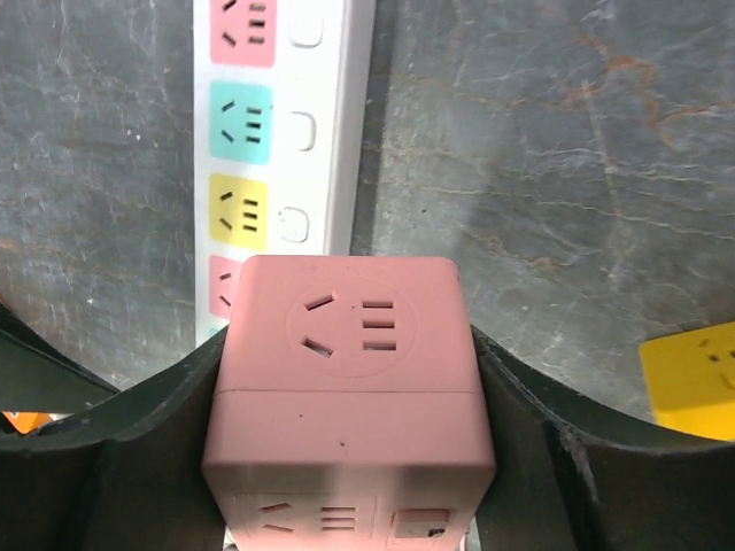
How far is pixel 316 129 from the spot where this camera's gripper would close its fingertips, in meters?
0.10

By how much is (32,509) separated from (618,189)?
0.692 feet

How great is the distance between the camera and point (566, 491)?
0.07 metres

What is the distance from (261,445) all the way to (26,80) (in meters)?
0.33

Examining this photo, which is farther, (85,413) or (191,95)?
(191,95)

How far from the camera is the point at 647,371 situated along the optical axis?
19.0 cm

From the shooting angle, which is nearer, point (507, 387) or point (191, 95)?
point (507, 387)

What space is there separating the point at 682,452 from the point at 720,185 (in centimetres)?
18.3

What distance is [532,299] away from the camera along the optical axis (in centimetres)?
22.7

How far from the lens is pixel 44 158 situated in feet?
1.07

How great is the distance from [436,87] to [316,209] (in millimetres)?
75

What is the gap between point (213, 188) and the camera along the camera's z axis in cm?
24.1

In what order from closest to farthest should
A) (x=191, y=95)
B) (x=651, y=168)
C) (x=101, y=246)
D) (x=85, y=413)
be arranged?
(x=85, y=413)
(x=651, y=168)
(x=191, y=95)
(x=101, y=246)

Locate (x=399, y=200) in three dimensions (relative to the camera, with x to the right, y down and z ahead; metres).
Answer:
(0.015, -0.036, 0.238)

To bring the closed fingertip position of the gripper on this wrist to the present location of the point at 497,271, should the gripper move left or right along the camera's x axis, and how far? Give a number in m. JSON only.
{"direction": "right", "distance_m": 0.064}

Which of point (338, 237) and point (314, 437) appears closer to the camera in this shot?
point (314, 437)

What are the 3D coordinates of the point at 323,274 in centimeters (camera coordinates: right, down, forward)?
(-1.1, 0.0, 12.7)

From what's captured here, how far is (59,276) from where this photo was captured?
355 millimetres

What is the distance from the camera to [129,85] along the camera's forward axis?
28.1 centimetres

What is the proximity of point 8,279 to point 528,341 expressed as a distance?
15.25 inches

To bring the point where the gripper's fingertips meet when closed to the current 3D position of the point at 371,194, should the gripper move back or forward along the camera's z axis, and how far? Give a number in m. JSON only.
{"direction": "forward", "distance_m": 0.093}

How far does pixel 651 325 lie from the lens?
0.689 ft

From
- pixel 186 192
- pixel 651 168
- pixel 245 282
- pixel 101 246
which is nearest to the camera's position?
pixel 245 282

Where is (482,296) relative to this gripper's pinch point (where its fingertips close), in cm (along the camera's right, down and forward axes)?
(5.9, -0.7, 8.6)

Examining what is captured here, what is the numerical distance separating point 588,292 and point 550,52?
0.10 m

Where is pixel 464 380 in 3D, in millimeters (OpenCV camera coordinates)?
(21, 23, 107)

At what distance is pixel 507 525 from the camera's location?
9.7 centimetres
